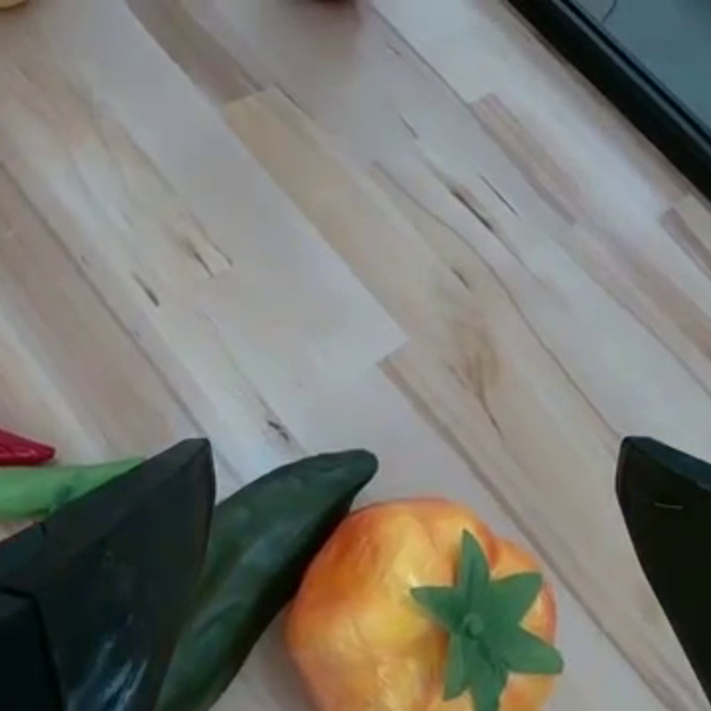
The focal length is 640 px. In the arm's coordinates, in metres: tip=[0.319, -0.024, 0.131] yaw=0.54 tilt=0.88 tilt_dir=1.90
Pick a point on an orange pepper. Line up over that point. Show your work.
Orange pepper: pixel (364, 638)
Spot straight below the gripper: (321, 568)
Gap right in the picture ≈ 0.010 m
Gap up in the picture ≈ -0.021 m
Picture right, in the arm's axes = (cos(yaw), sin(yaw)) = (cos(0.54), sin(0.54)) = (0.858, 0.514)
Picture up, in the arm's axes = (-sin(yaw), cos(yaw)) = (-0.514, 0.858)
Move = gap right × picture right + gap up × picture up = 0.010 × (0.858, 0.514) + (-0.021) × (-0.514, 0.858) = (0.019, -0.013) m
New position = tip + move = (0.319, -0.024) + (0.019, -0.013) = (0.338, -0.037) m
Distance to move = √(0.019² + (-0.013)²) = 0.023 m
Already lined up (within 0.02 m)? 0.023 ≥ 0.02, so no
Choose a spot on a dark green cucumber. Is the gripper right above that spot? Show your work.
Dark green cucumber: pixel (277, 520)
Spot straight below the gripper: (321, 568)
Gap right in the picture ≈ -0.012 m
Gap up in the picture ≈ 0.017 m
Picture right, in the arm's axes = (cos(yaw), sin(yaw)) = (cos(0.54), sin(0.54)) = (0.858, 0.514)
Picture up, in the arm's axes = (-sin(yaw), cos(yaw)) = (-0.514, 0.858)
Move = gap right × picture right + gap up × picture up = -0.012 × (0.858, 0.514) + 0.017 × (-0.514, 0.858) = (-0.019, 0.008) m
New position = tip + move = (0.319, -0.024) + (-0.019, 0.008) = (0.300, -0.016) m
Distance to move = √((-0.019)² + 0.008²) = 0.021 m
Lined up (within 0.02 m)? 0.021 ≥ 0.02, so no
